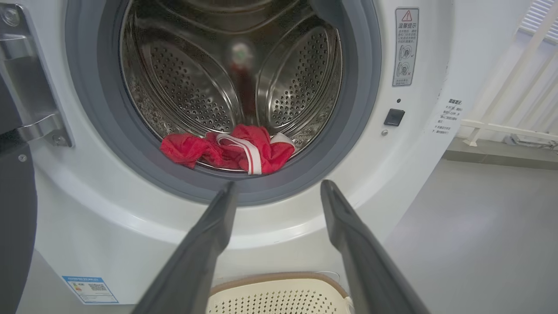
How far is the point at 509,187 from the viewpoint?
1195mm

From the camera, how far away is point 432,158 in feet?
1.022

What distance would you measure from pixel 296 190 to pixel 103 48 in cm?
29.2

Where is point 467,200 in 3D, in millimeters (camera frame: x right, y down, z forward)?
(945, 158, 1035)

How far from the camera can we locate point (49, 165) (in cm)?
24.7

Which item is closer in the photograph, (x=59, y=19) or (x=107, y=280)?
(x=59, y=19)

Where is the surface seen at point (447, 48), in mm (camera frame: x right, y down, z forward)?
(186, -135, 226)

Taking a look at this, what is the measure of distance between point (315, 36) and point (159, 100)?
1.466ft

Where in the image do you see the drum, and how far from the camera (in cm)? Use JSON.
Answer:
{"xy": [196, 87], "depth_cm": 58.0}

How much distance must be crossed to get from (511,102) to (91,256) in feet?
7.441

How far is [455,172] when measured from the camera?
126.2 cm

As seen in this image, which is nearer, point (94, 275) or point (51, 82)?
point (51, 82)

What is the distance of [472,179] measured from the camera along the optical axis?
1215 mm

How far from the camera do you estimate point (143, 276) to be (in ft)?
1.255

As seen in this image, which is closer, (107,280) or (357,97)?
(357,97)

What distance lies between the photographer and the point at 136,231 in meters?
0.315

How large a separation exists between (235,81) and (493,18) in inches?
20.15

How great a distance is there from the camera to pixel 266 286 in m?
0.428
